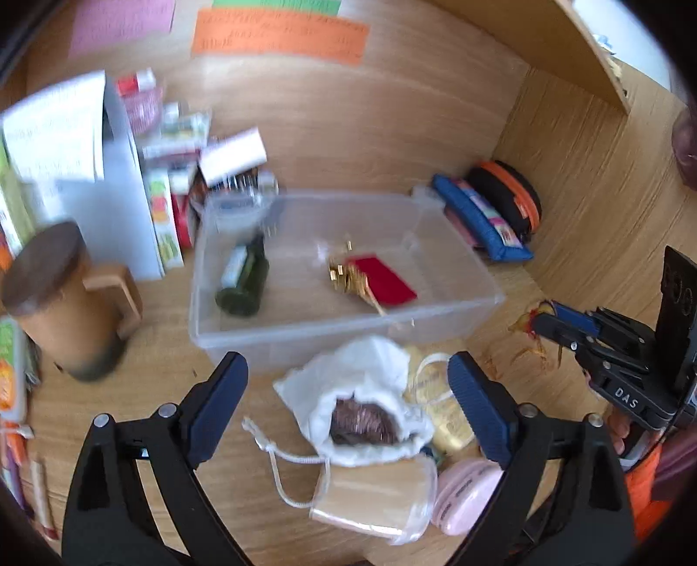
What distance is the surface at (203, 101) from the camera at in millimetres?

229 millimeters.

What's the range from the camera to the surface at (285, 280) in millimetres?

275 millimeters.

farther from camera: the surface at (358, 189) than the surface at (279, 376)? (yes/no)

Yes.

